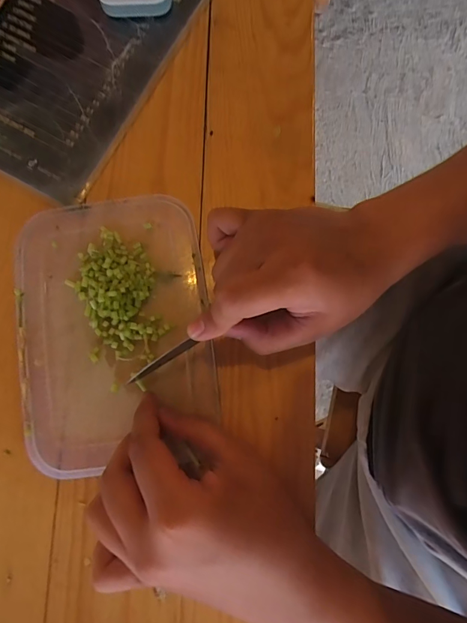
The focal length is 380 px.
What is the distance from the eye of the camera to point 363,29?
3.883 feet

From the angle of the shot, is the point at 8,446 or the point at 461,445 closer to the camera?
the point at 8,446

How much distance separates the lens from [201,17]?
320 mm

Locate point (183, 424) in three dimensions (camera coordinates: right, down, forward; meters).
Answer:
(-0.032, 0.073, 0.246)

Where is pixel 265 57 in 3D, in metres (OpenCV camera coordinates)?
(0.026, -0.205, 0.310)

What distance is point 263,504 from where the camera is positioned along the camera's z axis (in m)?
0.21

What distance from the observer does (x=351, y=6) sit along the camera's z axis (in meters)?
1.20

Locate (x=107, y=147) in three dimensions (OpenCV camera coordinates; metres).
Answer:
(-0.101, -0.131, 0.305)

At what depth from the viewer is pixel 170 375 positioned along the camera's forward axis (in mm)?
271

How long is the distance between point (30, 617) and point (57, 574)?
2.9 cm

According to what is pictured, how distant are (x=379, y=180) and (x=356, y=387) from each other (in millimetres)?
832

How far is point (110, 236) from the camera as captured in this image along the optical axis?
28.3cm

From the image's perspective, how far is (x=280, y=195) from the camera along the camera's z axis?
292 mm

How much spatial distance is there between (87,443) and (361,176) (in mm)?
1064

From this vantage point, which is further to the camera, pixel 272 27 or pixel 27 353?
pixel 272 27

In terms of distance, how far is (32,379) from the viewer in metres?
0.27

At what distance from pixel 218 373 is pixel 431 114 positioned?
123.1cm

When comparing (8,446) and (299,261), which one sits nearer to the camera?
(299,261)

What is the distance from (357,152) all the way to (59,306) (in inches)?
41.94

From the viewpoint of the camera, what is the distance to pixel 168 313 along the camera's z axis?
27.5 cm

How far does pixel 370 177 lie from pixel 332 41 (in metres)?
0.46

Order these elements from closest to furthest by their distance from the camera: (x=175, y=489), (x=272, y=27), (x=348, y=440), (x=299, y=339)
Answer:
1. (x=175, y=489)
2. (x=299, y=339)
3. (x=272, y=27)
4. (x=348, y=440)

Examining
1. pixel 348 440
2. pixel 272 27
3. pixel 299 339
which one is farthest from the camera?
pixel 348 440
